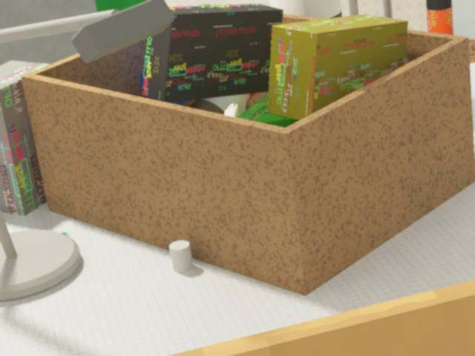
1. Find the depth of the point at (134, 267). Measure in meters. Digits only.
1.25
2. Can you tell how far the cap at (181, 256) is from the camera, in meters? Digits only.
1.22
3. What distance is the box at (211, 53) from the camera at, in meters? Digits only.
1.27
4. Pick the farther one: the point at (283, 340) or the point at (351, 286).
point at (351, 286)
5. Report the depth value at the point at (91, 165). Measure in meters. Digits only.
1.31
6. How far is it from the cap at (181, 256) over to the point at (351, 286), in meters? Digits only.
0.18
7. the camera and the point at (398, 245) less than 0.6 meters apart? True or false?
false
